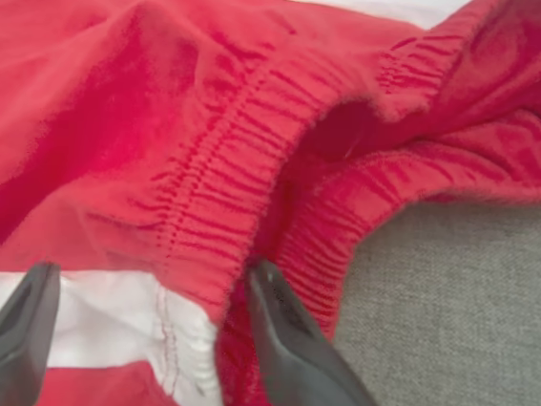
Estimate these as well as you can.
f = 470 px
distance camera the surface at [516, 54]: Approx. 16.0 centimetres.
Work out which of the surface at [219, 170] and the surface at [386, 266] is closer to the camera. The surface at [219, 170].
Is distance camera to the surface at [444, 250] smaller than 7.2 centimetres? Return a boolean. False
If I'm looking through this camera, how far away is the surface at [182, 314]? Approx. 9.1 centimetres.
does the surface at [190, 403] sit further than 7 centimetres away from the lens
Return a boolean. True
